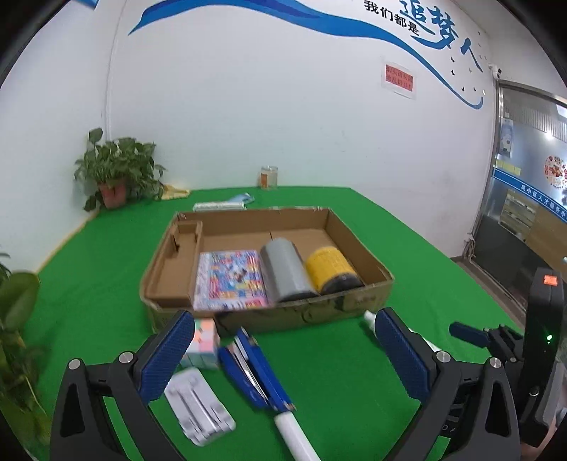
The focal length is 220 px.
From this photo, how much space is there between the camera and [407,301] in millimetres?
410

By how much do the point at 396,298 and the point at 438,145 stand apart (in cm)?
150.1

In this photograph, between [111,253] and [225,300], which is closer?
[225,300]

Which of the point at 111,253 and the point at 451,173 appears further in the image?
the point at 451,173

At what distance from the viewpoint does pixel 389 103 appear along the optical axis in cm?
100.0

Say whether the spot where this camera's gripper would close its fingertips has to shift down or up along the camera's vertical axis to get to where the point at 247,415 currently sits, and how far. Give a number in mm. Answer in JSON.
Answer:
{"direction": "down", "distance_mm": 187}

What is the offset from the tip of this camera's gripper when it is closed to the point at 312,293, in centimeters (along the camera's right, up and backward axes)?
(4.1, -3.8, -19.3)

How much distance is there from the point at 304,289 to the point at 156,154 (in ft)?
3.272

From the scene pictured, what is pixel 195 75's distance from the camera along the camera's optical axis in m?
0.721

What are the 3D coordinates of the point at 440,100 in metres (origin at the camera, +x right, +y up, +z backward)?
(1.165, 1.086, -1.035)

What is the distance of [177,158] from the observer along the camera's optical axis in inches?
35.78

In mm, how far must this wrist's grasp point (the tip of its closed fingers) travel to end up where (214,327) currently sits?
198

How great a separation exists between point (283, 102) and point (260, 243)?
2.502 feet

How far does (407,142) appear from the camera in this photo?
1152 mm

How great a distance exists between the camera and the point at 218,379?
0.849 ft

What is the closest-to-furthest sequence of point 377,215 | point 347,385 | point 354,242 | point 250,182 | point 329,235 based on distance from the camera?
point 347,385 → point 354,242 → point 329,235 → point 377,215 → point 250,182

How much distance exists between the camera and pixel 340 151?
109.3 centimetres

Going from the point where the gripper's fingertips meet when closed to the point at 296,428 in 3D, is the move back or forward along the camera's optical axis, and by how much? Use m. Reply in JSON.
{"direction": "forward", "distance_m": 0.054}

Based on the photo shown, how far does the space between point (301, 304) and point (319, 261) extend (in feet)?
0.325

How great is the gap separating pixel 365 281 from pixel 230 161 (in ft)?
2.803

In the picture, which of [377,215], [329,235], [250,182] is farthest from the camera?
[250,182]

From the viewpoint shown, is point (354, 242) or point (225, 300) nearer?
point (225, 300)

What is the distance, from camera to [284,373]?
0.278 m

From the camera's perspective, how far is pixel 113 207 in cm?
76.1

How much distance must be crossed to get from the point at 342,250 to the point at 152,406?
52.5 cm

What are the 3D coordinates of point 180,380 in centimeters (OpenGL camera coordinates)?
(-14.2, -18.5, -23.1)

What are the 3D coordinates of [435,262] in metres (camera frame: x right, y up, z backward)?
(0.460, -0.051, -0.547)
